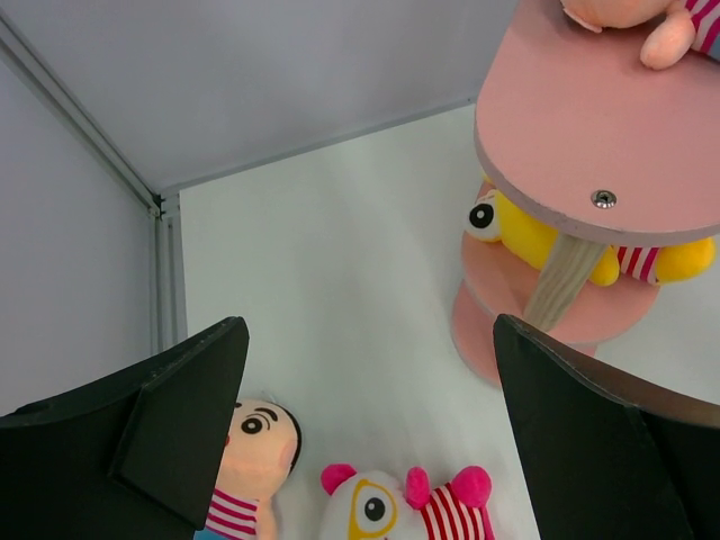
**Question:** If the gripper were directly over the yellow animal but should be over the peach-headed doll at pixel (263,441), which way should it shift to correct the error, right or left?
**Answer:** left

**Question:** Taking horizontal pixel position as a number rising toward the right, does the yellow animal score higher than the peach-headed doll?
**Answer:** yes

